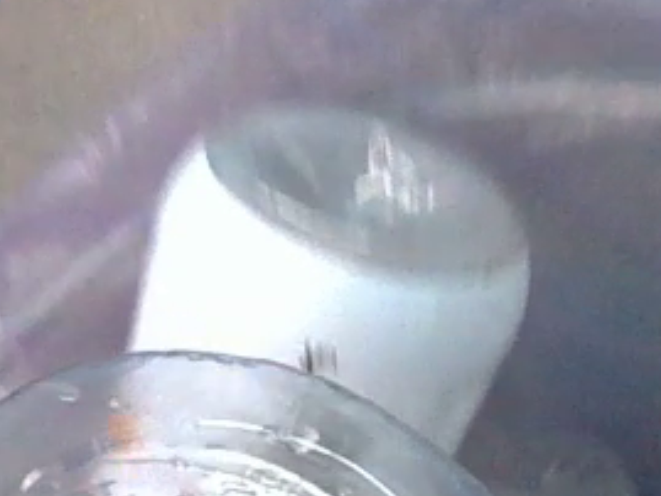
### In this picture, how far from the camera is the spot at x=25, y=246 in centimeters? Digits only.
19.8

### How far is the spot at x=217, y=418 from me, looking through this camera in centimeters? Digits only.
7.8

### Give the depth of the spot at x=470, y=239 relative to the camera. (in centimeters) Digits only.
14.4

